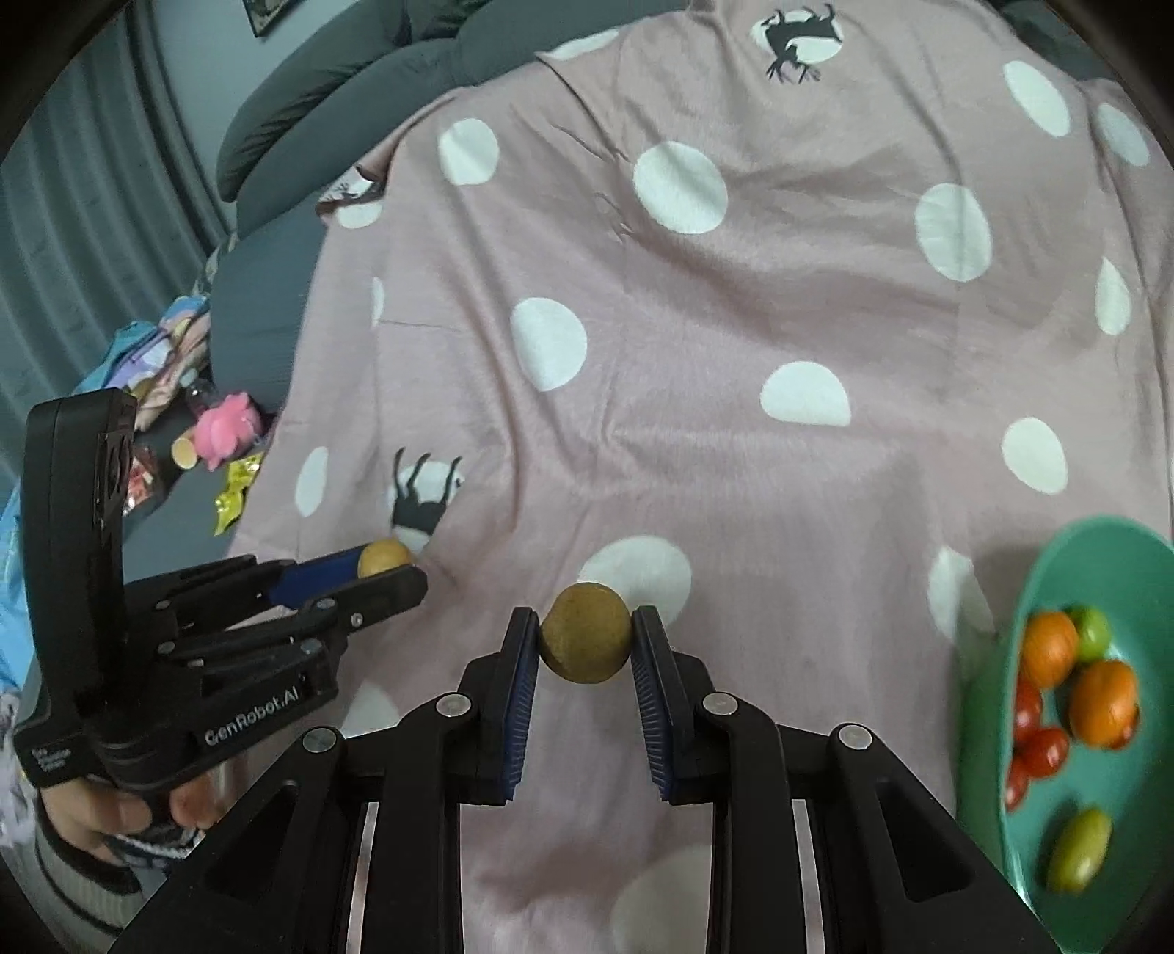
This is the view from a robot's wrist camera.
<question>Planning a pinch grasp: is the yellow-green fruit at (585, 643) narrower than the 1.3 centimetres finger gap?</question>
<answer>no</answer>
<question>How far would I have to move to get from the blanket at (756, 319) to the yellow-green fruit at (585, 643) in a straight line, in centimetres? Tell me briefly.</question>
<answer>Around 27.6 centimetres, point to point.</answer>
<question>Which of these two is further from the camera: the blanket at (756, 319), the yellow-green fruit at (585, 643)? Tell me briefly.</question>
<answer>the blanket</answer>
